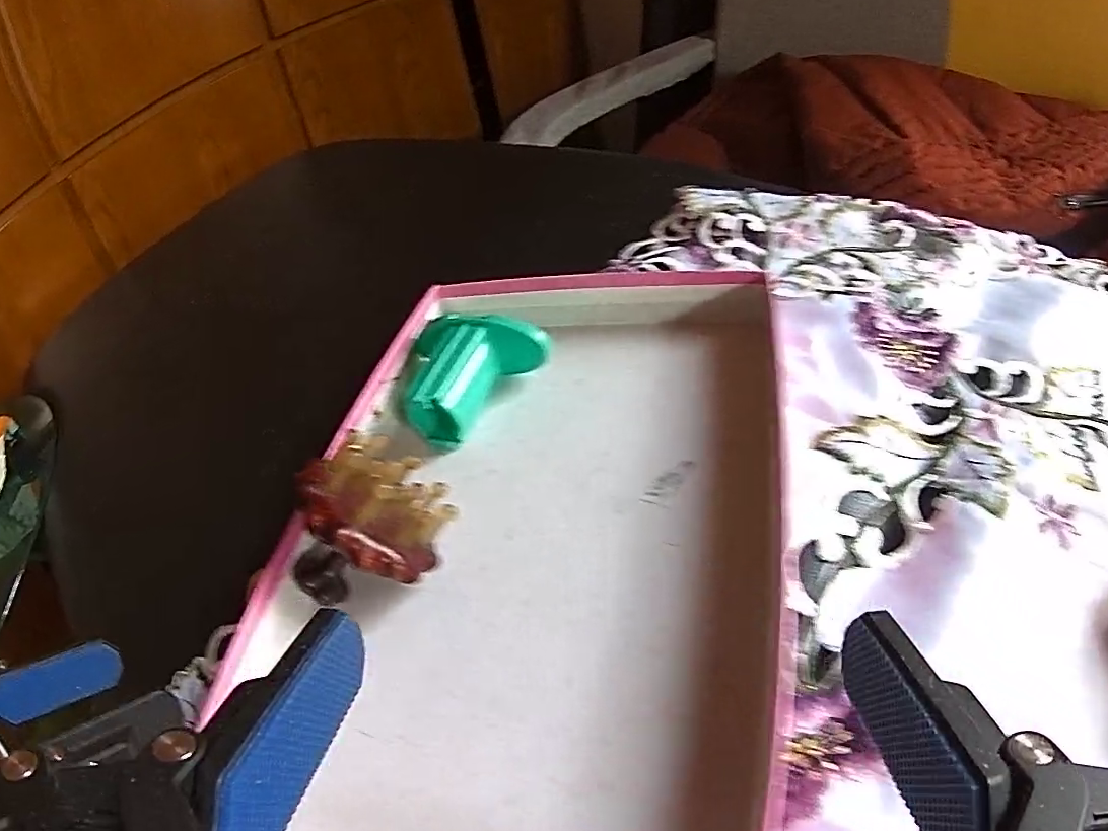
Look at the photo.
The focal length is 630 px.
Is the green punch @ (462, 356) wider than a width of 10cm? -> No.
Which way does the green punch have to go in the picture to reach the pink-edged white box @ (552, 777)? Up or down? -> down
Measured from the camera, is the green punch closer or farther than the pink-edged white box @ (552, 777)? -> farther
